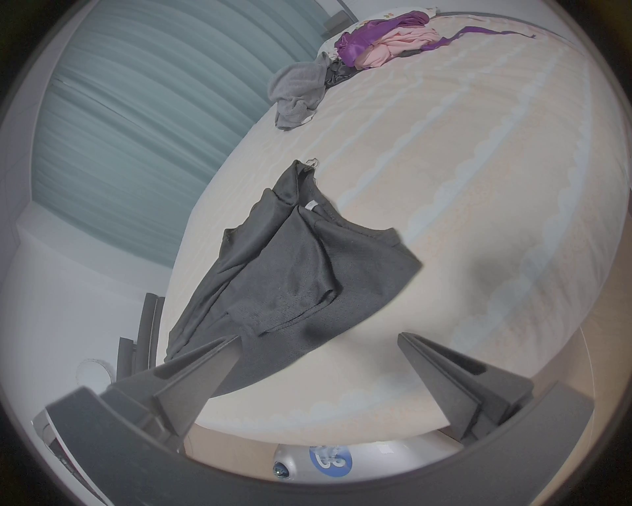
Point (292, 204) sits 7.5 in from the camera.
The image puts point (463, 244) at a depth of 3.5 in.
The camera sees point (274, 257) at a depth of 7.1 in.
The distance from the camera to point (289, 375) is 5.0 in.
